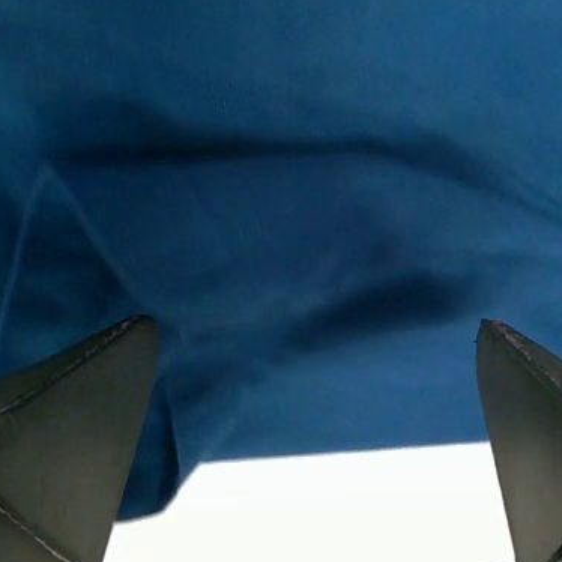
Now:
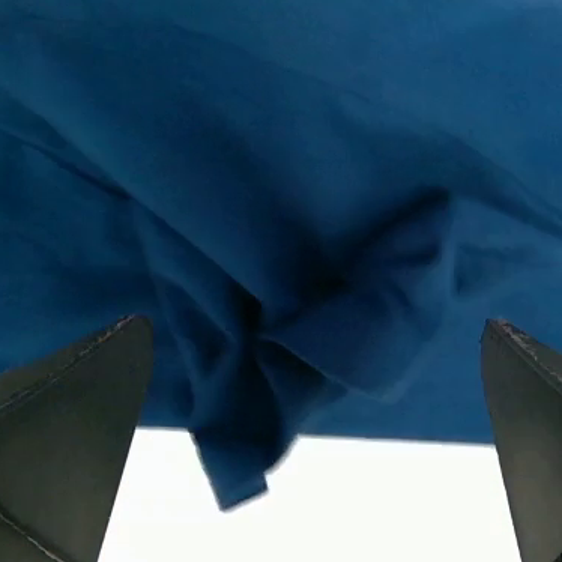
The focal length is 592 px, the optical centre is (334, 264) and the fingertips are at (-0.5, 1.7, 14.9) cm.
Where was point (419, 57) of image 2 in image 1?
[390, 38]
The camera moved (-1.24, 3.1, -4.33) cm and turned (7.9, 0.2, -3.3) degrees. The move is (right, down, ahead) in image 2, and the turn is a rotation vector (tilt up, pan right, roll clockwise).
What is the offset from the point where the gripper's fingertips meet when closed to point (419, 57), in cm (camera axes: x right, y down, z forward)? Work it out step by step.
In image 1: (390, 38)
Lens distortion: small
Without the rotation = (390, 38) rotated by (-7.9, -0.2, 3.3) degrees = (396, 131)
Disparity in y = 131 − 57 = 74 px
Pixels from centre = 131 − 264 = -133 px
Depth = (focal length × move down − pixels from centre × move ahead) / disparity = (592 × 3.1 − (-133) × (-4.33)) / 74 = (1835.2 − 575.89) / 74 = 1259.31 / 74 = 17.0 cm
Right of the camera = (x − centre x) × depth / focal length = (419 − 334) × 17.0 / 592 = 2.4 cm
Down from the camera = (y − centre y) × depth / focal length = (57 − 264) × 17.0 / 592 = -5.9 cm
From the fingertips = (right, down, depth) − fingertips = (2.4, -5.9, 17.0) − (-0.5, 1.7, 14.9) = (2.9, -7.6, 2.1) cm
Is that point where the fingertips would close? no
